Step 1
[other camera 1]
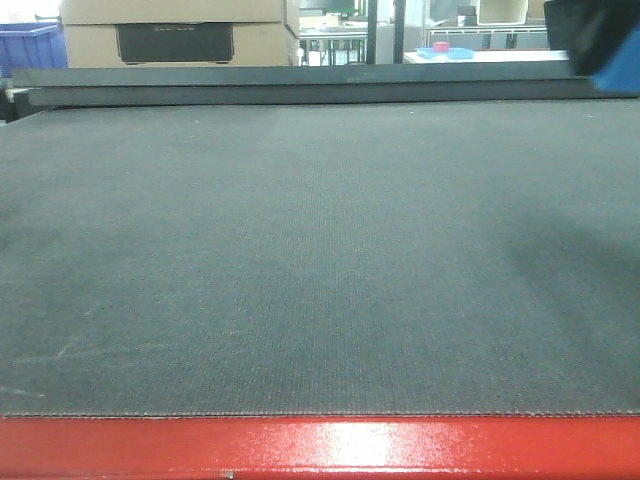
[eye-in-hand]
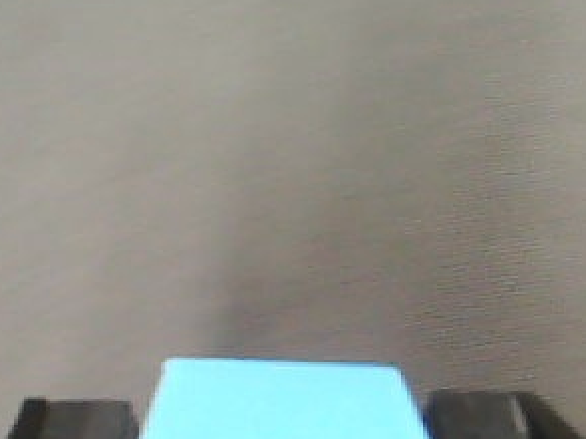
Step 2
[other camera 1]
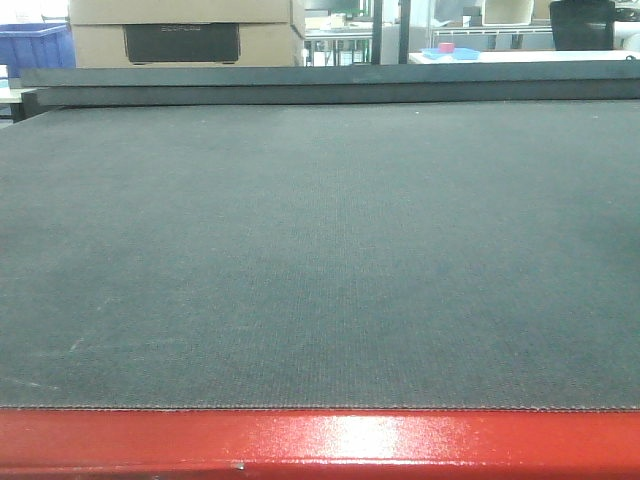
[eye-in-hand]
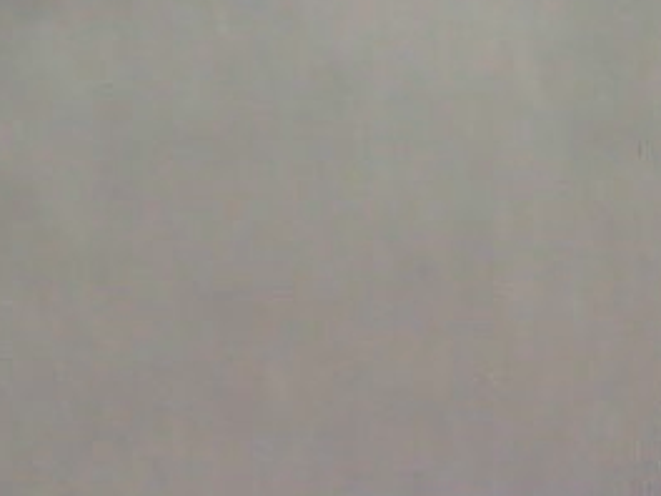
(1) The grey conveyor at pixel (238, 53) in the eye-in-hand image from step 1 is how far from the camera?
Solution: Approx. 30.9 cm.
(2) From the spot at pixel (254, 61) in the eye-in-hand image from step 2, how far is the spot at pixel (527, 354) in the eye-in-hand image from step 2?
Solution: Approx. 29.8 cm.
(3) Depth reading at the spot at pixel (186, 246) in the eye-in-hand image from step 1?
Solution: Approx. 29.3 cm.
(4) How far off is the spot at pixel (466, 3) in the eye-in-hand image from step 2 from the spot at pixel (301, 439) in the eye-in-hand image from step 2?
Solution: Approx. 38.1 cm.
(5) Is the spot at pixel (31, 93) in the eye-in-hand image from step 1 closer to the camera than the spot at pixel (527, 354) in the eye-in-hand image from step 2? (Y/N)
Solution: Y.
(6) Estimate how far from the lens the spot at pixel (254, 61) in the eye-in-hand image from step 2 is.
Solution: Approx. 79.4 cm.
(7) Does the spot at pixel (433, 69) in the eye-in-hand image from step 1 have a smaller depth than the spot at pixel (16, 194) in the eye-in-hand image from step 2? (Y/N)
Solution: Y.
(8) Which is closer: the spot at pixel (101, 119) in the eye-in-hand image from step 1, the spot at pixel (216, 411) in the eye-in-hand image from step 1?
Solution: The spot at pixel (216, 411) in the eye-in-hand image from step 1.
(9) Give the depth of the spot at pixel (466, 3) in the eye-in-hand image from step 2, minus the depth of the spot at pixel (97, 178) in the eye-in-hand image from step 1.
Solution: 53.1 cm.
